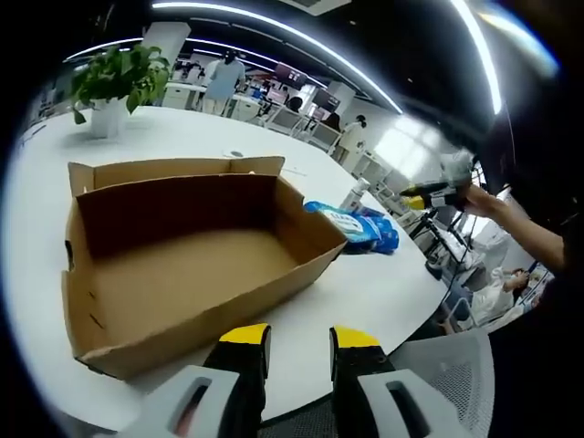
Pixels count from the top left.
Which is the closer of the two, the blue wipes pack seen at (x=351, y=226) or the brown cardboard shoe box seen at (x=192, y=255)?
the brown cardboard shoe box
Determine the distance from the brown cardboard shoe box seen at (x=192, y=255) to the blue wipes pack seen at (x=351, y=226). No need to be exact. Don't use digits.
thirty-one centimetres
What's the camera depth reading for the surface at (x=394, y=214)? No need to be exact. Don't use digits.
two hundred seventy-three centimetres
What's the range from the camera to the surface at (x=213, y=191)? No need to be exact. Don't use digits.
twenty-three centimetres
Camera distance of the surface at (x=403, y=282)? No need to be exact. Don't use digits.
forty-three centimetres
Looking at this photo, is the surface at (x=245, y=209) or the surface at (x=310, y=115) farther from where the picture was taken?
the surface at (x=310, y=115)
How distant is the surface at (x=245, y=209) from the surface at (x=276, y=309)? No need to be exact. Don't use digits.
sixteen centimetres
